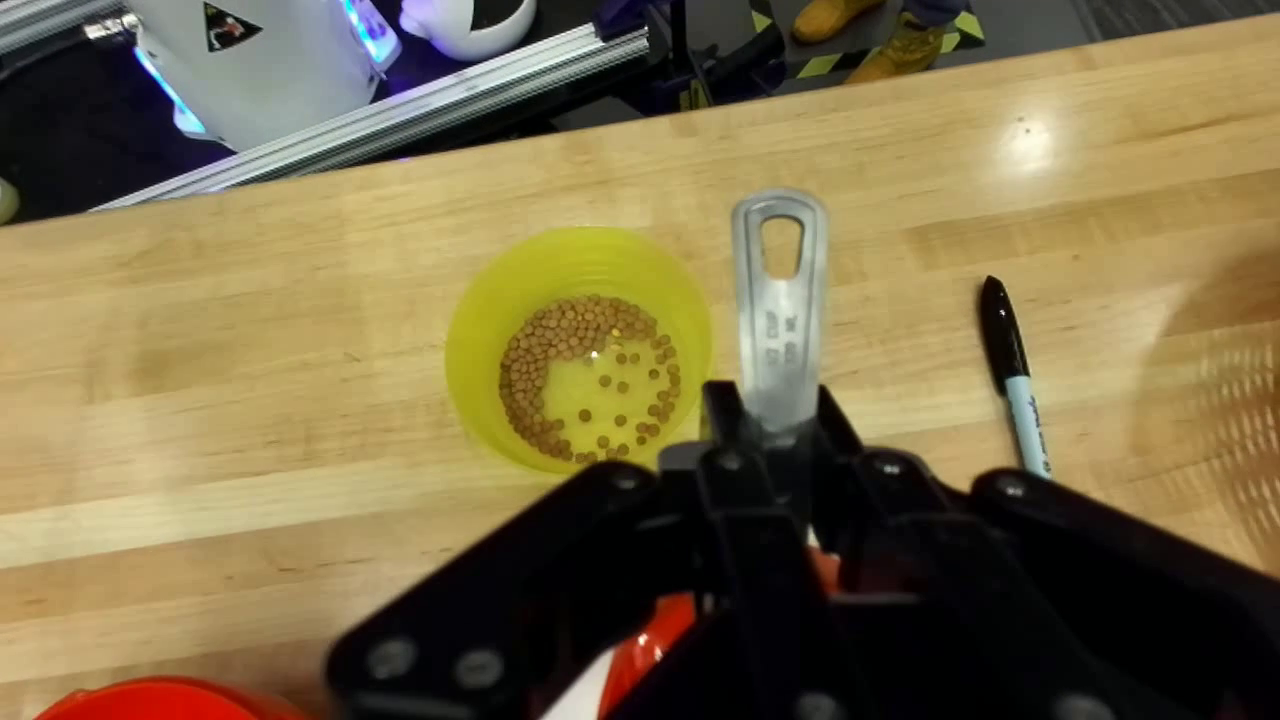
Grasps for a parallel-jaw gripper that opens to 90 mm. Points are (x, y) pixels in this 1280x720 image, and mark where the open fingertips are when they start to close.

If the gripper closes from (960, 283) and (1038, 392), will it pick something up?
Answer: No

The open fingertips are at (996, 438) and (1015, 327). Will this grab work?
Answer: No

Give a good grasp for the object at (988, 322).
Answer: [[965, 373], [1044, 370]]

